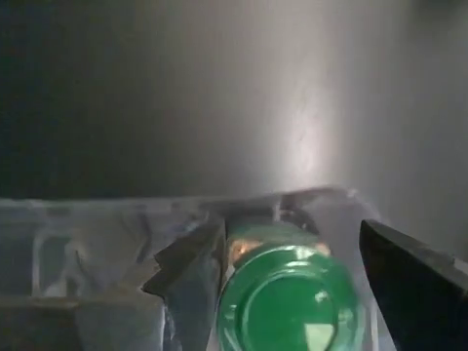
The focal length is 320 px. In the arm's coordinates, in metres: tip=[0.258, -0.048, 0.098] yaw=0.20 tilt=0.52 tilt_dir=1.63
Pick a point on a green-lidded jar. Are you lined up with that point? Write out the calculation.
Green-lidded jar: at (285, 301)
Where the gripper would land: (296, 232)
Offset right in the picture ~ -0.005 m
Offset up in the picture ~ -0.020 m
Picture right, in the arm's axes = (cos(yaw), sin(yaw)) = (cos(0.20), sin(0.20)) = (0.980, 0.199)
Picture up, in the arm's axes = (-sin(yaw), cos(yaw)) = (-0.199, 0.980)
Move = offset right * picture right + offset up * picture up = -0.005 * (0.980, 0.199) + (-0.020) * (-0.199, 0.980) = (-0.001, -0.021) m
Target = tip + move = (0.258, -0.048) + (-0.001, -0.021) = (0.257, -0.069) m
Distance to move = sqrt((-0.001)**2 + (-0.021)**2) = 0.021 m
Lined up (within 0.02 m)? 0.021 >= 0.02, so no
